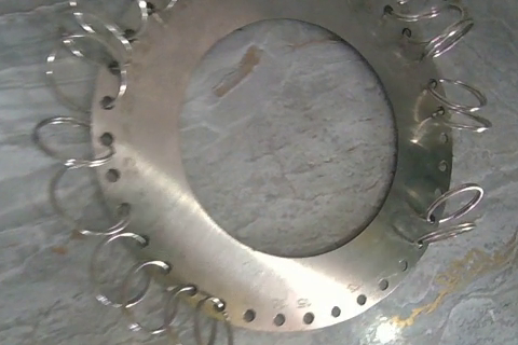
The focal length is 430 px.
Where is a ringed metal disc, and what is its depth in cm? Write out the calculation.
Pixel: (270, 292)
Edges: (178, 2), (386, 295)
Size in the image = √((386 - 178)² + (295 - 2)²) = 359 px
Actual size ≈ 13.0 cm
Depth = focal length × actual size / size in the image = 430 × 13.0 / 359 = 15.6 cm
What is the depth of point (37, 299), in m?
0.130
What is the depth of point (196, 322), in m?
0.145
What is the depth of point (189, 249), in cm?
14.3
